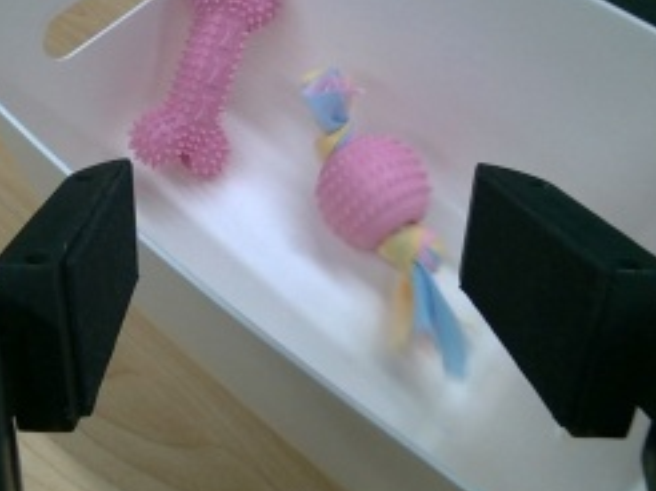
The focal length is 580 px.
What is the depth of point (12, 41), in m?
0.239
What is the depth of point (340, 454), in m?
0.202
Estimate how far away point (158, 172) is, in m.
0.343
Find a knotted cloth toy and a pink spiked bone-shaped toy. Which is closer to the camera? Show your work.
Knotted cloth toy: pixel (372, 185), depth: about 26.9 cm
Pink spiked bone-shaped toy: pixel (177, 132), depth: about 30.3 cm
Comparison: 26.9 < 30.3
Answer: knotted cloth toy
